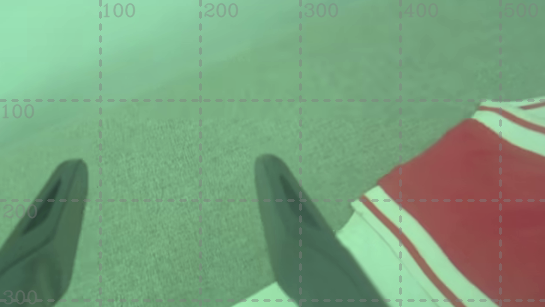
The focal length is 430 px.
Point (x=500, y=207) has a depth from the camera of 23.8 cm.
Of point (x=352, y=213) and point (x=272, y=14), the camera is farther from point (x=272, y=14).
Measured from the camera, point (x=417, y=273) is 22.3 cm away.
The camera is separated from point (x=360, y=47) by 32.1 cm.
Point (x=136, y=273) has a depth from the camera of 23.5 cm.
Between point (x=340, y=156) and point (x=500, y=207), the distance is 8.3 cm.
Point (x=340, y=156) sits 26.5 cm from the camera.
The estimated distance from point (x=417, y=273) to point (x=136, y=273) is 14.6 cm.
